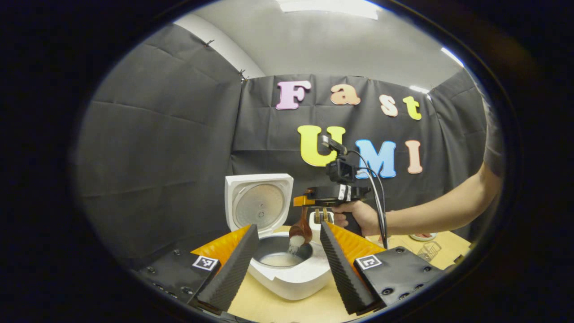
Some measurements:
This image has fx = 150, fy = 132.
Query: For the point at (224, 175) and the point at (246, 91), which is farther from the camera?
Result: point at (246, 91)
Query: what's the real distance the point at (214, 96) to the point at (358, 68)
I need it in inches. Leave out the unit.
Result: 106.6
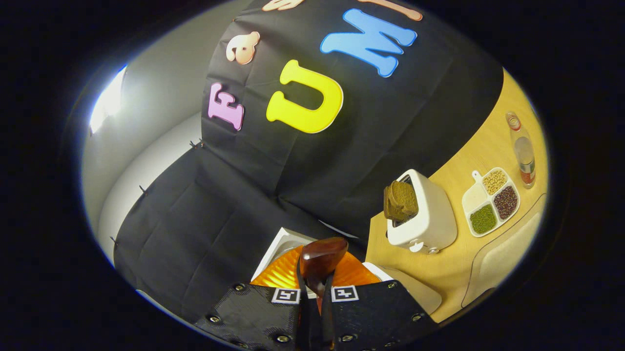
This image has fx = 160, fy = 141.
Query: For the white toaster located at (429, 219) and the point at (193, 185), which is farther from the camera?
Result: point at (193, 185)
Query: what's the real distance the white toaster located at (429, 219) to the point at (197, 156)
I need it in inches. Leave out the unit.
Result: 57.2
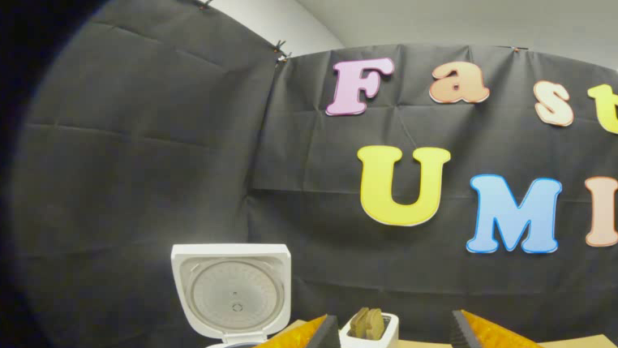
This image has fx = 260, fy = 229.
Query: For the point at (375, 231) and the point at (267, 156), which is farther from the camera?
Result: point at (267, 156)
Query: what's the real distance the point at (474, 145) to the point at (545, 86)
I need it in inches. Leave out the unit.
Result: 19.6
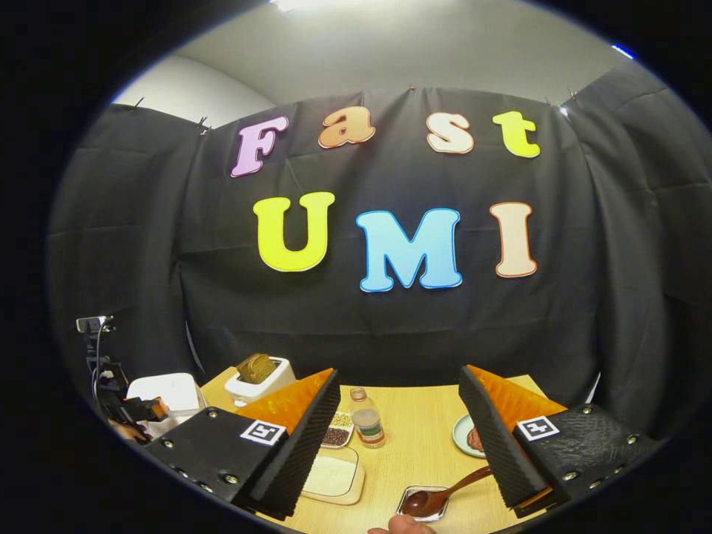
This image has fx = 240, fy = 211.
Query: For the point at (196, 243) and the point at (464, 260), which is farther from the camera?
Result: point at (196, 243)
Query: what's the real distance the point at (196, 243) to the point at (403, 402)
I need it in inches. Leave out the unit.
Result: 42.6
